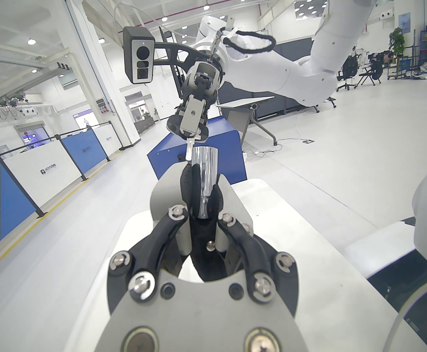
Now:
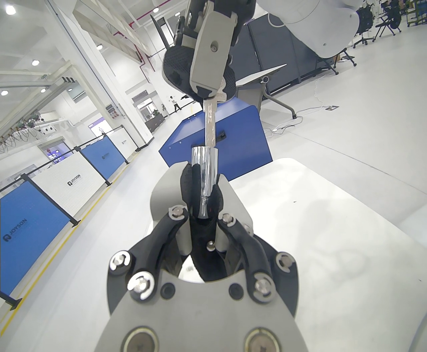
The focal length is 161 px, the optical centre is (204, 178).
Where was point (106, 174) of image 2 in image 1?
[84, 169]
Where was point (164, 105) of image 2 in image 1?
[157, 109]
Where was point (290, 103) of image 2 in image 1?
[273, 131]
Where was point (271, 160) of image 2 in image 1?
[245, 178]
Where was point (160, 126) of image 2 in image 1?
[149, 130]
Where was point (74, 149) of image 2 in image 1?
[54, 137]
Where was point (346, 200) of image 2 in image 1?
[296, 219]
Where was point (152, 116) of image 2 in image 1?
[143, 118]
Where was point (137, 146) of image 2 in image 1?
[122, 145]
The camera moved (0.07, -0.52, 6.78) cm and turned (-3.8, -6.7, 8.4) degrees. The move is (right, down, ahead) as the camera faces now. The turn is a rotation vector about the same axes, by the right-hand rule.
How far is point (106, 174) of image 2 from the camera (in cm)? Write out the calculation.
Same point in image 1: (84, 169)
Lens distortion: small
Without the rotation = (84, 169) rotated by (3.8, 6.7, -8.4) degrees = (110, 174)
Parallax in x = 110 - 106 = 4 px, too small to triangulate
Depth ≈ 424.5 cm
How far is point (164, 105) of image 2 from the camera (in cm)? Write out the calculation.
Same point in image 1: (157, 109)
Lens distortion: small
Without the rotation = (157, 109) rotated by (3.8, 6.7, -8.4) degrees = (165, 105)
Parallax in x = 165 - 164 = 1 px, too small to triangulate
Depth ≈ 725.9 cm
